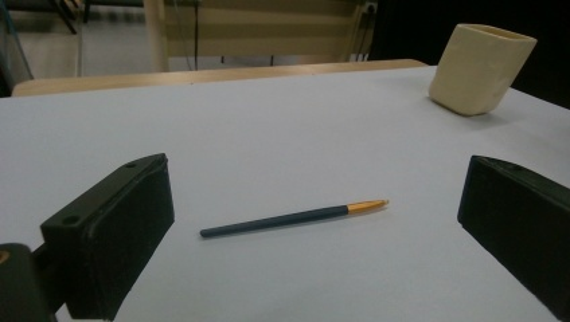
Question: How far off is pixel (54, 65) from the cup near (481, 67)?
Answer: 255.7 centimeters.

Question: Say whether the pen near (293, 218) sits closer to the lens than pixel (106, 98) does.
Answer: Yep.

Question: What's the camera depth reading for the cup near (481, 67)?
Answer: 38.4 centimeters.

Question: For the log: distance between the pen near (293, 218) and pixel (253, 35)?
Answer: 158.3 centimeters.

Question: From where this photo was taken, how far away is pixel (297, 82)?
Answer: 44.9 centimeters.

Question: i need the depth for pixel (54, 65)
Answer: 202.9 centimeters.

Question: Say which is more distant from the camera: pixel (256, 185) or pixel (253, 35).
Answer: Pixel (253, 35).

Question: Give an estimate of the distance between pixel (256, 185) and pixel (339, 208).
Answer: 7.1 centimeters.

